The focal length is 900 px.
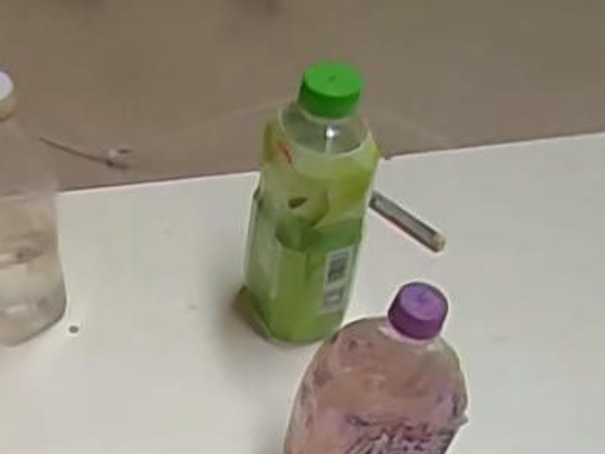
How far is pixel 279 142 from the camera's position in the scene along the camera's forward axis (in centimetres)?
60.7

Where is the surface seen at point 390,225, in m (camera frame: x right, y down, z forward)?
(0.078, -0.001, 0.813)

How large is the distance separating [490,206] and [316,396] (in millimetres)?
385

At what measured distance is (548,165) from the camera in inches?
35.12

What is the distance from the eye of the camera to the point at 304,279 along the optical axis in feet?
2.18

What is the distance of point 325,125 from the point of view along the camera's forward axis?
23.84 inches

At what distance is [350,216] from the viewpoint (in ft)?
2.05

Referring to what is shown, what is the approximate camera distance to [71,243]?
2.468 feet

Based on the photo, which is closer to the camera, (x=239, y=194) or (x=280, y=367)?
(x=280, y=367)

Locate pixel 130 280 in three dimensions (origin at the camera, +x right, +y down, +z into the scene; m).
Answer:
(-0.144, 0.045, 0.742)

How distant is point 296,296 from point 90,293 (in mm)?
176

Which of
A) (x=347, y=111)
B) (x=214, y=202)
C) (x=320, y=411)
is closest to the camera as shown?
(x=320, y=411)

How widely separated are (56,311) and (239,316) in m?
0.15

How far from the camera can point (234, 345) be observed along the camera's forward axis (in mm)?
732

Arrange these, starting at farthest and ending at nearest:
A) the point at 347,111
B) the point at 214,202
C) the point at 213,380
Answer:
the point at 214,202, the point at 213,380, the point at 347,111

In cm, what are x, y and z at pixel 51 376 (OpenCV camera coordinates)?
(-19.4, 11.6, 68.1)

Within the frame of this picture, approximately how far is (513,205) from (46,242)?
435 mm

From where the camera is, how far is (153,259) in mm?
760

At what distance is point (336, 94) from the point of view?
59.1 cm

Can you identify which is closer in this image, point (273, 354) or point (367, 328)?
point (367, 328)

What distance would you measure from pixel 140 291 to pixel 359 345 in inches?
9.28

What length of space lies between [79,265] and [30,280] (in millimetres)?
69

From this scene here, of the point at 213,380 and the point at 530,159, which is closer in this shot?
the point at 213,380
